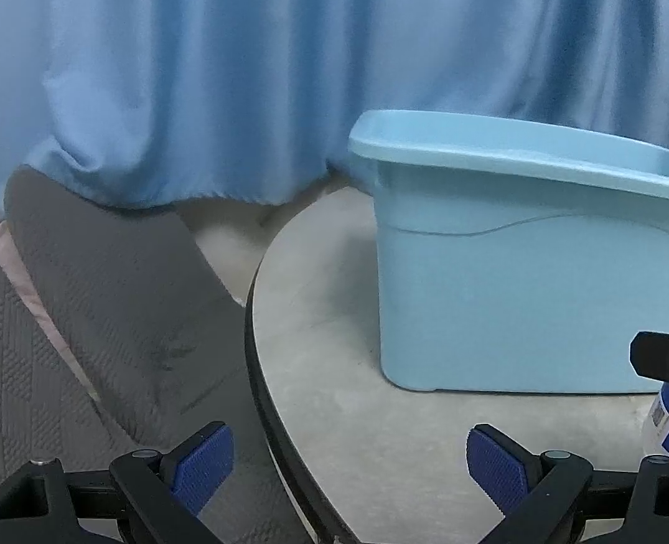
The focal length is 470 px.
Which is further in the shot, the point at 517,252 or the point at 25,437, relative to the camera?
the point at 25,437

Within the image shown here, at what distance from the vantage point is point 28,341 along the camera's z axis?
536 mm

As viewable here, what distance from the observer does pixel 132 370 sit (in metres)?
0.699

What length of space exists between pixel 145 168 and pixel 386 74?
1.527ft

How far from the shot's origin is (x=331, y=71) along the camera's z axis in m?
0.834

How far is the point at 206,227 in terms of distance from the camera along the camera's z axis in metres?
1.041

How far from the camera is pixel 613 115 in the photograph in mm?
771

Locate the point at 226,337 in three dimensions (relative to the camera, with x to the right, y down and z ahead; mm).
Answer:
(-220, 130, 919)

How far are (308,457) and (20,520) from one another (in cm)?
22.9

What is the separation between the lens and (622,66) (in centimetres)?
72.7

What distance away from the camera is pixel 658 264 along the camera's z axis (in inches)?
9.71

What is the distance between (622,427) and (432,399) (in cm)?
14.7

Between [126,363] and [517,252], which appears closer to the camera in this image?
[517,252]

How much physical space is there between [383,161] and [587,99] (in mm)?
691

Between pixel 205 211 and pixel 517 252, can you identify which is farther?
pixel 205 211

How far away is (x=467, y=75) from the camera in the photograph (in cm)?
73.0

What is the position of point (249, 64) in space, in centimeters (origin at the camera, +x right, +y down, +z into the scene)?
(-16.3, -39.2, 80.2)

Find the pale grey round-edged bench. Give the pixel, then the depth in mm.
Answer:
(321, 386), 337 mm
